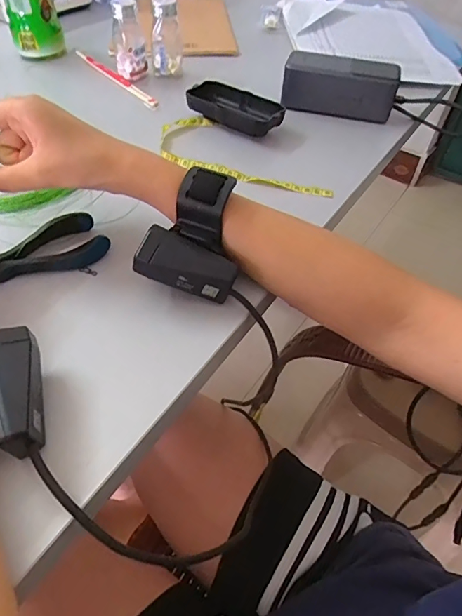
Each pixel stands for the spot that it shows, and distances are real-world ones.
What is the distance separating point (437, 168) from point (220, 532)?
1.290 m

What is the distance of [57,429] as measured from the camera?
0.257 m

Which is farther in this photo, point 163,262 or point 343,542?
point 343,542

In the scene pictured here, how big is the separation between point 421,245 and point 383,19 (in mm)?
883

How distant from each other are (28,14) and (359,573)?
2.375ft

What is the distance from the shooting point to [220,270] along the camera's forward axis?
11.93 inches

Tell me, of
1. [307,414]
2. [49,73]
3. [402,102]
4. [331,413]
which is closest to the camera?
[402,102]

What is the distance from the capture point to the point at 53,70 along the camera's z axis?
0.564 metres

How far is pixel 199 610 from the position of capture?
1.404ft

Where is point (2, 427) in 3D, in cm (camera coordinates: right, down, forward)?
(-11.6, 6.1, 22.1)

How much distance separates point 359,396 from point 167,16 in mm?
560

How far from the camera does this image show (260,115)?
1.580 feet

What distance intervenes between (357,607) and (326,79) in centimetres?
51.2

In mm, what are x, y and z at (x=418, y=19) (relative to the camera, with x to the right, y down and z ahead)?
(266, -411, 622)

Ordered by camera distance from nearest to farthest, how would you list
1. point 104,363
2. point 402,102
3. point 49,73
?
point 104,363 < point 402,102 < point 49,73

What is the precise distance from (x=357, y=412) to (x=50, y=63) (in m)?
0.645

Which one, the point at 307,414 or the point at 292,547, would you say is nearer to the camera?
the point at 292,547

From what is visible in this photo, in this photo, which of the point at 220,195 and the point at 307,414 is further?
the point at 307,414

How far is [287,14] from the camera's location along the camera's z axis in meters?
0.683

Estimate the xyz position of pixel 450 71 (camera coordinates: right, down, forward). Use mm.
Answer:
(274, -295, 545)

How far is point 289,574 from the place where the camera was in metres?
0.423

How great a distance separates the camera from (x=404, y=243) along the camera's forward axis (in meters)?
1.411

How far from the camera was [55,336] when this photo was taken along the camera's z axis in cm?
30.8
